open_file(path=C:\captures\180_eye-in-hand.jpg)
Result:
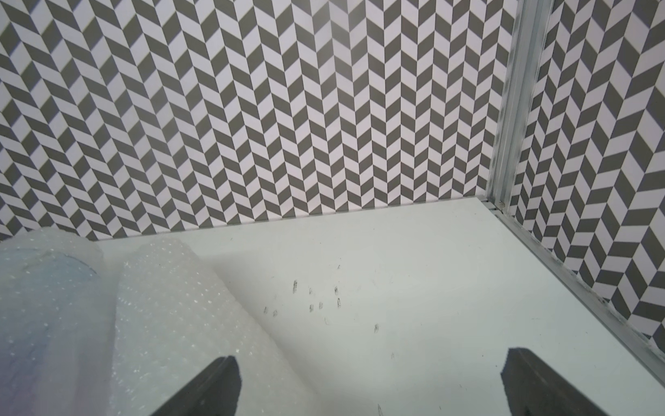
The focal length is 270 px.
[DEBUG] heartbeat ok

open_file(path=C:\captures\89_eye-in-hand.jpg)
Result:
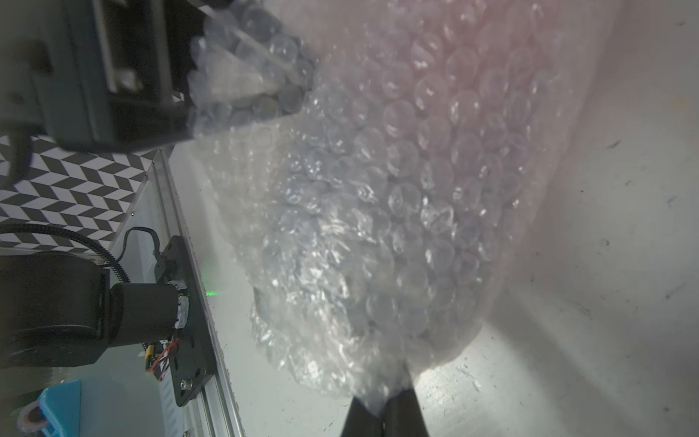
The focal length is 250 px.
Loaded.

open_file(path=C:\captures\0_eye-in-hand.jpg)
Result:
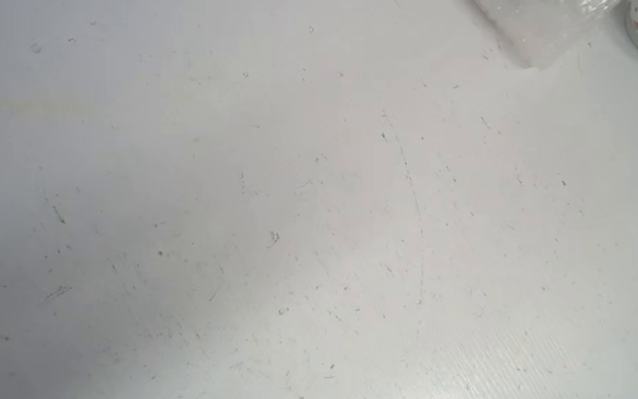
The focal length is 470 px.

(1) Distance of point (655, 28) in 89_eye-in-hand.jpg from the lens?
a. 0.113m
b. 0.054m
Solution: a
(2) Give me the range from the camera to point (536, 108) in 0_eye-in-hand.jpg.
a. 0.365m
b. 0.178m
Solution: a
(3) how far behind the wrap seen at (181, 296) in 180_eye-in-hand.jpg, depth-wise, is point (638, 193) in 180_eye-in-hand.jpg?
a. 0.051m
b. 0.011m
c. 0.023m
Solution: a
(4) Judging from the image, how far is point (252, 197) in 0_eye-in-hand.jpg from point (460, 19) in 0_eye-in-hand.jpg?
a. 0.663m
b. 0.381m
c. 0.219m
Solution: c
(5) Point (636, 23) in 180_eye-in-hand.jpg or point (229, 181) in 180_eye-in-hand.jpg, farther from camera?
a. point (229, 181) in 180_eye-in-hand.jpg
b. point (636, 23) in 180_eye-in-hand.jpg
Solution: a
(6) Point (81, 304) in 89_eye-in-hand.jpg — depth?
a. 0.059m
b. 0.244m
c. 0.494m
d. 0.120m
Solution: b
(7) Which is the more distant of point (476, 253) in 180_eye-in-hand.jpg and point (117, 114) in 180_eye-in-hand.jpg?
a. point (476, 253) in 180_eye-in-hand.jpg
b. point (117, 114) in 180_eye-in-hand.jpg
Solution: b
